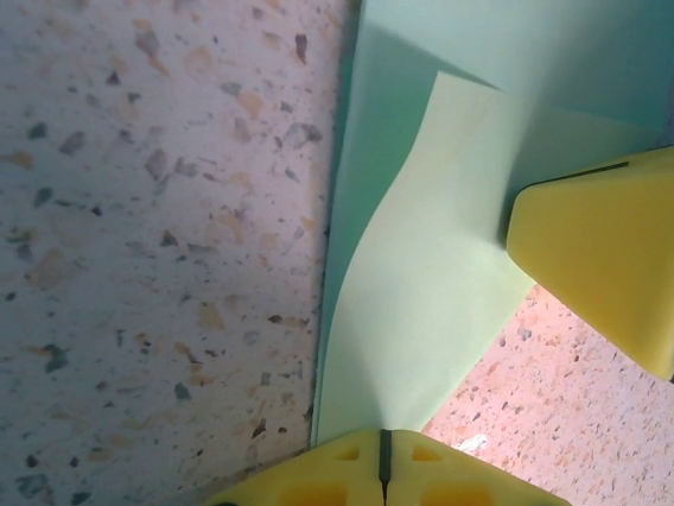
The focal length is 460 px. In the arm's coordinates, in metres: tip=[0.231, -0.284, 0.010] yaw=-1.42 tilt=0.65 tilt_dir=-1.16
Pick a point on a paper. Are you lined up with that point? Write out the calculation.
Paper: pixel (407, 329)
Spot straight below the gripper: (378, 447)
Error right in the picture ≈ 0.007 m
Error up in the picture ≈ 0.025 m
Picture right, in the arm's axes = (cos(yaw), sin(yaw)) = (cos(-1.42), sin(-1.42)) = (0.150, -0.989)
Picture up, in the arm's axes = (-sin(yaw), cos(yaw)) = (0.989, 0.150)
Move = error right × picture right + error up × picture up = 0.007 × (0.150, -0.989) + 0.025 × (0.989, 0.150) = (0.026, -0.003) m
Target = tip + move = (0.231, -0.284) + (0.026, -0.003) = (0.257, -0.287) m
Length of the move = √(0.026² + (-0.003)²) = 0.026 m
Lined up (within 0.02 m)? 0.026 ≥ 0.02, so no
